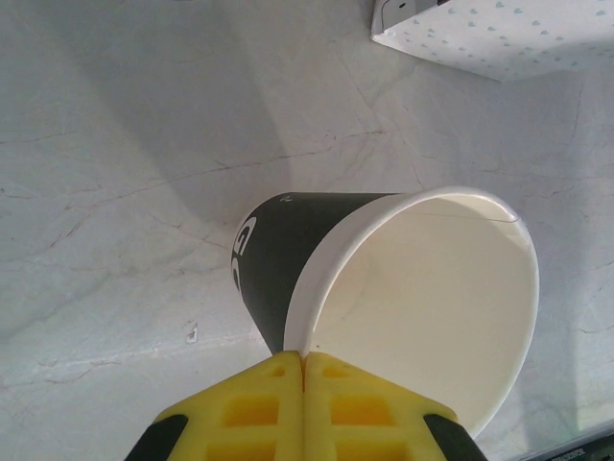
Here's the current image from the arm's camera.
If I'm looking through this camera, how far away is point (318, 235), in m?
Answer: 0.108 metres
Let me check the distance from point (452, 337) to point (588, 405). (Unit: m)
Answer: 0.354 metres
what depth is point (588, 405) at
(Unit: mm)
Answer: 375 millimetres
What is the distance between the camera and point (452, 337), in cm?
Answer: 14.4 centimetres
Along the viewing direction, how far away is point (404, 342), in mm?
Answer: 157 millimetres
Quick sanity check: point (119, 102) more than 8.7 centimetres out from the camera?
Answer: Yes
